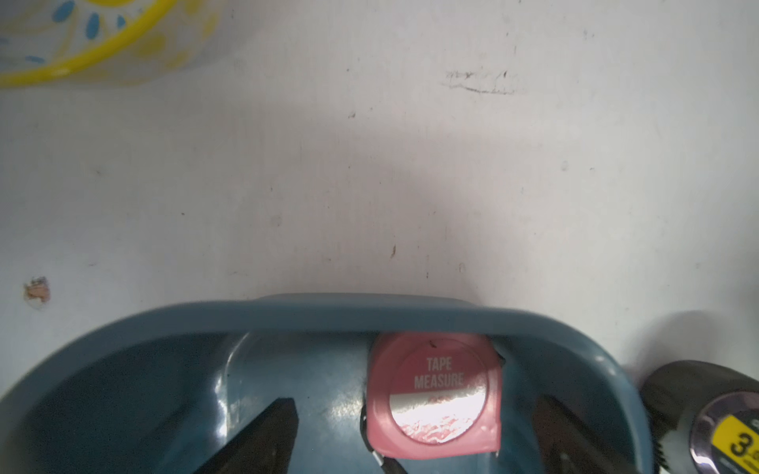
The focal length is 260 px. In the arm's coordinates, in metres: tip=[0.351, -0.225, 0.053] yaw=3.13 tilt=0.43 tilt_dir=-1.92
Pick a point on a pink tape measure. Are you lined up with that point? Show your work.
Pink tape measure: pixel (435, 390)
Spot straight below the gripper: (396, 395)
Gap right in the image ≈ 0.015 m
Gap up in the image ≈ 0.001 m
Image right, in the arm's axes = (cos(yaw), sin(yaw)) = (cos(3.13), sin(3.13)) = (-1.000, 0.012)
Image up, in the arm's axes = (-sin(yaw), cos(yaw)) = (-0.012, -1.000)
Move = gap right × image right + gap up × image up = 0.015 × (-1.000, 0.012) + 0.001 × (-0.012, -1.000) = (-0.015, -0.001) m
New position = tip + move = (0.351, -0.225) + (-0.015, -0.001) = (0.336, -0.226) m
Distance to move = √((-0.015)² + (-0.001)²) = 0.015 m
Lined up (within 0.02 m)? 0.015 < 0.02, so yes
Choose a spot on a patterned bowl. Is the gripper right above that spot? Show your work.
Patterned bowl: pixel (82, 36)
Spot straight below the gripper: (396, 395)
Gap right in the image ≈ -0.104 m
Gap up in the image ≈ 0.118 m
Image right, in the arm's axes = (cos(yaw), sin(yaw)) = (cos(3.13), sin(3.13)) = (-1.000, 0.012)
Image up, in the arm's axes = (-sin(yaw), cos(yaw)) = (-0.012, -1.000)
Move = gap right × image right + gap up × image up = -0.104 × (-1.000, 0.012) + 0.118 × (-0.012, -1.000) = (0.103, -0.119) m
New position = tip + move = (0.351, -0.225) + (0.103, -0.119) = (0.454, -0.344) m
Distance to move = √(0.103² + (-0.119)²) = 0.157 m
Lined up (within 0.02 m)? 0.157 ≥ 0.02, so no
